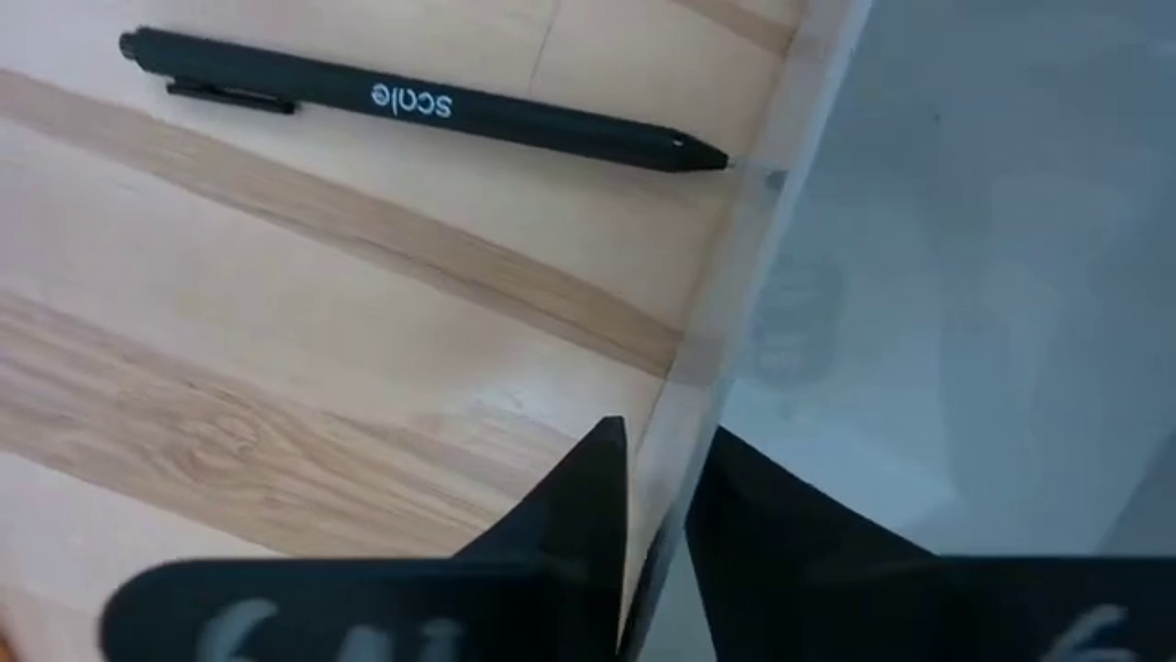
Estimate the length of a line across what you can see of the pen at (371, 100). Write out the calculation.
Physical size: about 14.8 cm
Endpoints: (123, 53), (724, 167)
Size in pixels = sqrt((724 - 123)^2 + (167 - 53)^2) = 612 px
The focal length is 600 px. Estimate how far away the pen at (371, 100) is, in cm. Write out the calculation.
Depth = focal length * physical size / size in pixels = 600 * 14.8 / 612 = 14.5 cm
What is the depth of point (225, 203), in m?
0.152
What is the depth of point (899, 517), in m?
0.156
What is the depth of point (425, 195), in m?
0.151
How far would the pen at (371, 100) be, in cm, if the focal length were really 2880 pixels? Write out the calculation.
Depth = focal length * physical size / size in pixels = 2880 * 14.8 / 612 = 69.6 cm
